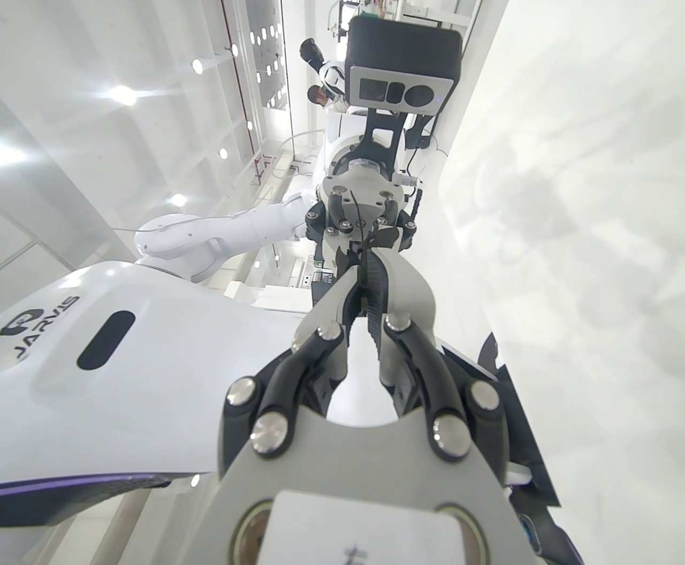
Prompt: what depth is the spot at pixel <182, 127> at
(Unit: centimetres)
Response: 444 cm.

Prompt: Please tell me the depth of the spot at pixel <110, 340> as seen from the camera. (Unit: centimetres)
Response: 28 cm.

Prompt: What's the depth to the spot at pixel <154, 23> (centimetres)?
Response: 373 cm.

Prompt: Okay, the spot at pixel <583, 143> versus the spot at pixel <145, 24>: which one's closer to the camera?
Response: The spot at pixel <583, 143>.

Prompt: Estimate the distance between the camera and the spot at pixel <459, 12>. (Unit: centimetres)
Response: 209 cm.

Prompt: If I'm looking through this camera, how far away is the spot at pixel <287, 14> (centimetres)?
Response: 492 cm.

